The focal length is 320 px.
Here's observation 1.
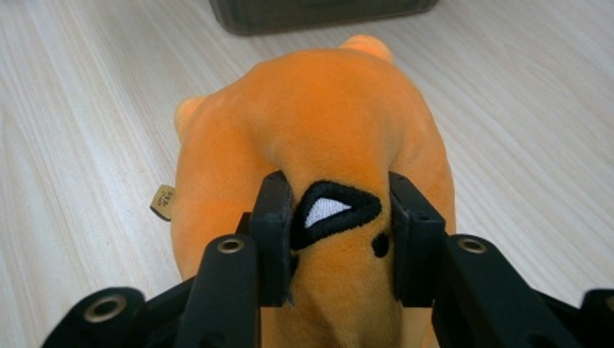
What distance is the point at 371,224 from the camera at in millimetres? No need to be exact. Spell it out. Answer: Eighty-two millimetres.
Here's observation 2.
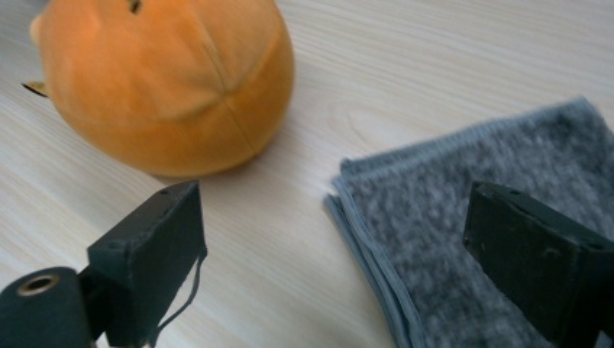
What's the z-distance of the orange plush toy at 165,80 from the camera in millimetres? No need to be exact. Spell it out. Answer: One hundred twenty-six millimetres.
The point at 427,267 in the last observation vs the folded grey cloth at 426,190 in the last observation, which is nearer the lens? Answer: The point at 427,267 in the last observation.
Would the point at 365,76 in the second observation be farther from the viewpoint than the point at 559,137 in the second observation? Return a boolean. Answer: True
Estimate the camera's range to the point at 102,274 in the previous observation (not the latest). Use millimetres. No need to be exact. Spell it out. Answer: One hundred eighty-two millimetres.
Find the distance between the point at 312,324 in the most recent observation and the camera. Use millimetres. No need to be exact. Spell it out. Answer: One hundred forty-eight millimetres.
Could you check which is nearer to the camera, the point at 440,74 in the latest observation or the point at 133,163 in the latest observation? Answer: The point at 133,163 in the latest observation.
